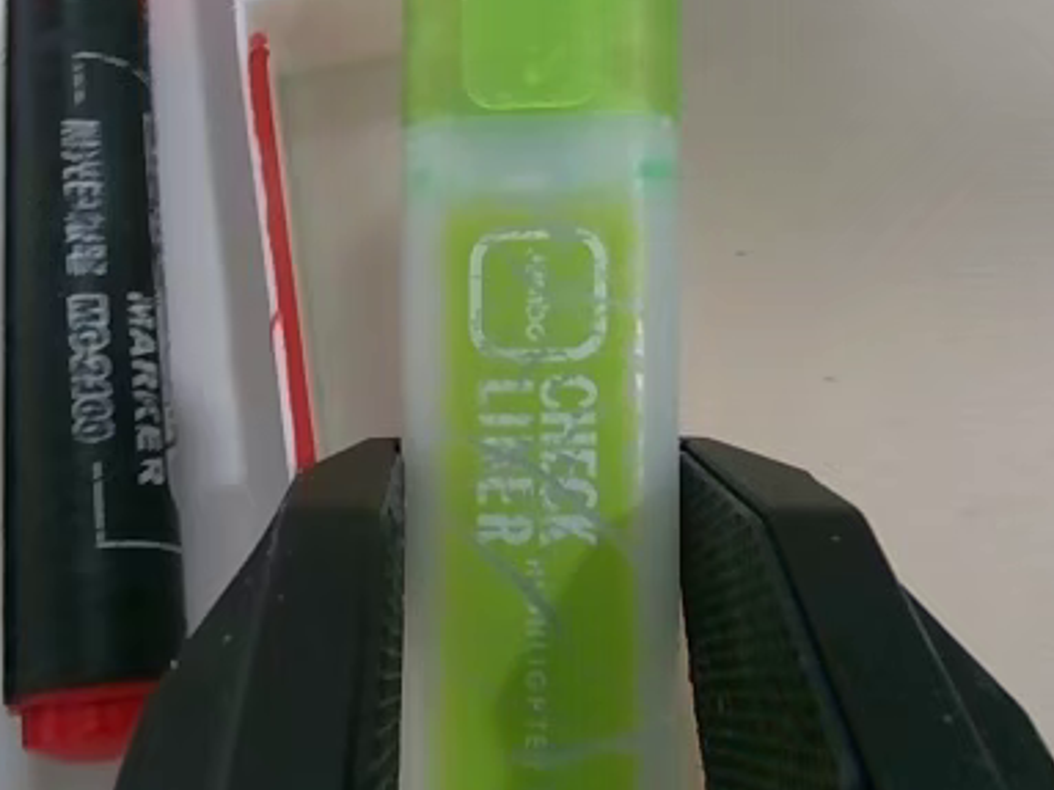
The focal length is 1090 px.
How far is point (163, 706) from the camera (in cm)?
6.7
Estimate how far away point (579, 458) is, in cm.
9.1
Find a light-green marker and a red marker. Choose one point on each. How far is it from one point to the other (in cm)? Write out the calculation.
Light-green marker: at (543, 152), depth ≈ 9.5 cm
Red marker: at (83, 425), depth ≈ 11.4 cm
Gap across the image ≈ 5.3 cm
Depth gap = 11.4 − 9.5 = 1.9 cm
Total distance = √(gap across the image² + depth gap²) = √(5.3² + 1.9²) = 5.6 cm
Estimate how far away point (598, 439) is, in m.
0.091
